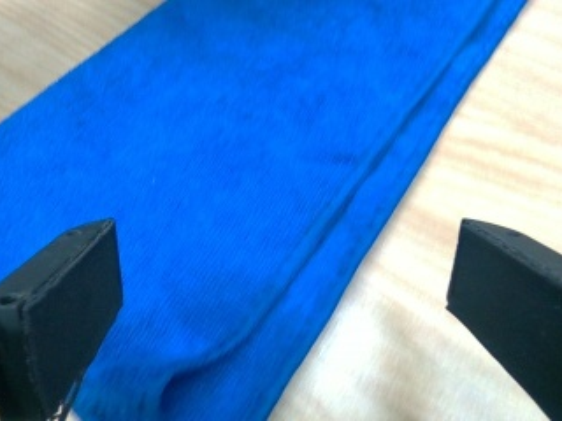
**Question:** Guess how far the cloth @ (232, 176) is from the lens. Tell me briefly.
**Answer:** It's 15.3 cm away.

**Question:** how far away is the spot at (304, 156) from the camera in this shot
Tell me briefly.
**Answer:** Around 15.6 cm.

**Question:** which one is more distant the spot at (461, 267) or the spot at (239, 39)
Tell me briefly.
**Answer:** The spot at (239, 39) is more distant.

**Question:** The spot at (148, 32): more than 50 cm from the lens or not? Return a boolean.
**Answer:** False

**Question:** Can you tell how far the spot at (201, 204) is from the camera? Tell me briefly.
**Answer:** That's 14.6 cm.

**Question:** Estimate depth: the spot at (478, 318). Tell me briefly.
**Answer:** The depth is 8.9 cm.

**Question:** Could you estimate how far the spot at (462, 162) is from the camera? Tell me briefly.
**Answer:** Looks like 15.8 cm.

